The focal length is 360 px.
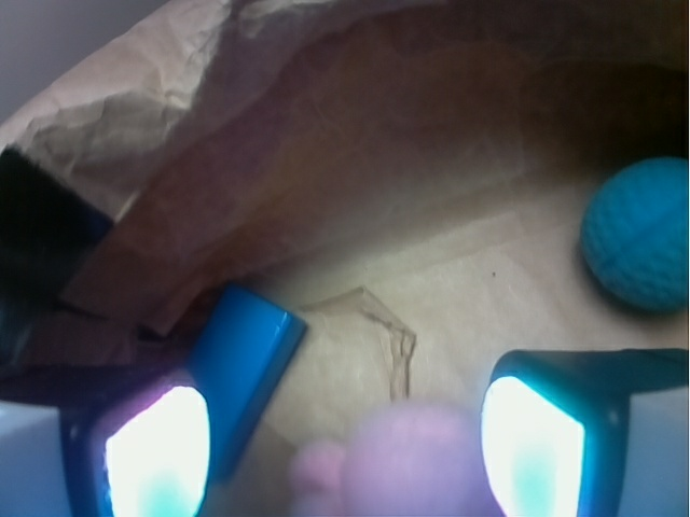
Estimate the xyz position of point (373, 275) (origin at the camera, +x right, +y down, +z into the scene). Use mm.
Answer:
(18, 5, 141)

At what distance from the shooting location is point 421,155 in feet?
0.408

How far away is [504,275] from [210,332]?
11.1cm

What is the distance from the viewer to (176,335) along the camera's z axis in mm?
144

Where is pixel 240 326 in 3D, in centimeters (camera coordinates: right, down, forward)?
(-3.3, 2.4, 13.4)

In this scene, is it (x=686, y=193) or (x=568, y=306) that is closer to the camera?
(x=686, y=193)

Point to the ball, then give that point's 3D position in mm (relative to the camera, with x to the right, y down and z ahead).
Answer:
[643,231], at (83, -9, 87)

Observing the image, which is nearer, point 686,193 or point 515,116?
point 686,193

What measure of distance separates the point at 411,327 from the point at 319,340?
36 mm

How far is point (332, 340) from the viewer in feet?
0.450

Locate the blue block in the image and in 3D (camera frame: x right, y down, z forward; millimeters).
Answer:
(250, 360), at (-28, 35, 129)

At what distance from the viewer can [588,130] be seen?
0.114 m

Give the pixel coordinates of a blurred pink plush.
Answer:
[415,459]

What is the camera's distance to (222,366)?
0.132 meters

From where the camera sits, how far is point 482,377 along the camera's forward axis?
114 mm

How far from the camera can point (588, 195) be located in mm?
121

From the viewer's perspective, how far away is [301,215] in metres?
0.137

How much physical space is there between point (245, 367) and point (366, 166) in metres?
0.084

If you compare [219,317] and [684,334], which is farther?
[219,317]

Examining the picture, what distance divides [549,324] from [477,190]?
54mm
